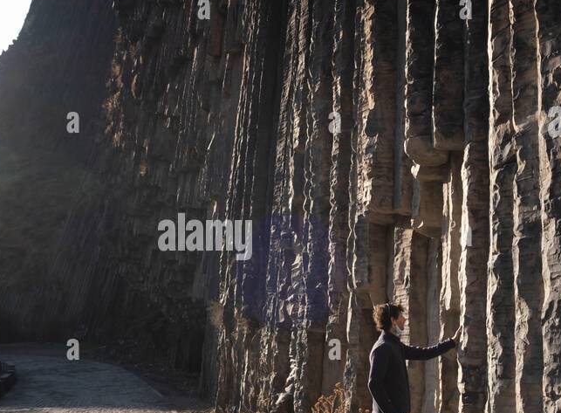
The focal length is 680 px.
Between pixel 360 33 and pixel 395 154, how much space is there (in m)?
2.64

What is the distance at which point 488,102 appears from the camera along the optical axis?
7.10 meters

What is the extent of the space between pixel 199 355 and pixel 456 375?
2501cm

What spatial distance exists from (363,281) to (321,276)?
8.09ft

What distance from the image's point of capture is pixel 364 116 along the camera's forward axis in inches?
400

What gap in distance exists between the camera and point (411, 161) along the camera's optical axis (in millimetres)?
8754

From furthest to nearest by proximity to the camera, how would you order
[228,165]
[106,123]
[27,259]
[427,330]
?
[27,259]
[106,123]
[228,165]
[427,330]

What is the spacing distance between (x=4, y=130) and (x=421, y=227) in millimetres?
77421

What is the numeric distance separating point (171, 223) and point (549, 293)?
88.4 ft

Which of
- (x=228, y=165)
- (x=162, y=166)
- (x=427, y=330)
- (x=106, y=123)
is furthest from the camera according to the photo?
(x=106, y=123)

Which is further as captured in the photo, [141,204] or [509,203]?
[141,204]

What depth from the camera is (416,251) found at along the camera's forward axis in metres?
8.46

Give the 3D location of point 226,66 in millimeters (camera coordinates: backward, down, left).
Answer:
(-23102, -4564, 1832)

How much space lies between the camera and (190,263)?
29.6 m

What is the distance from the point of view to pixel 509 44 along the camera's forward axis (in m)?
6.50

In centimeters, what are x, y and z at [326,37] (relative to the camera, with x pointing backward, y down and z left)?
(-1296, -303, -80)

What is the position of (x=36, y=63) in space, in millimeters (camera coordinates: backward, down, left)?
(-76267, -16039, 27447)

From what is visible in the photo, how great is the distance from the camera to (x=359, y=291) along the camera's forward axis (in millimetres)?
9640

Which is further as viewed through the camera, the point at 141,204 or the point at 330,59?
the point at 141,204

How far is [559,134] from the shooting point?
5345 millimetres

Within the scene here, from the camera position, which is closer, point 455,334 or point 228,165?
point 455,334

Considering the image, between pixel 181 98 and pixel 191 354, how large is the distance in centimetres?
1174

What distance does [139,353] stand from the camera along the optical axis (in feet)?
127
